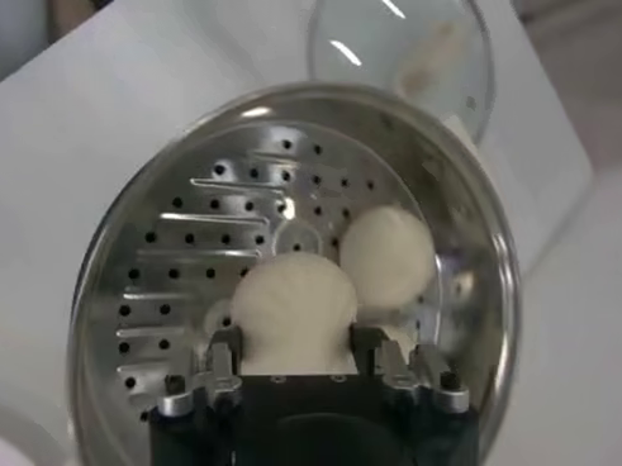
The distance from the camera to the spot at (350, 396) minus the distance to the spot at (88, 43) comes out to -220 mm.
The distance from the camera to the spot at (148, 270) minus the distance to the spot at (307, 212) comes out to -47 mm.
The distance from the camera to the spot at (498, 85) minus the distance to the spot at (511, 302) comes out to 302 mm.
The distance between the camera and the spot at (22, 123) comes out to 346 mm.
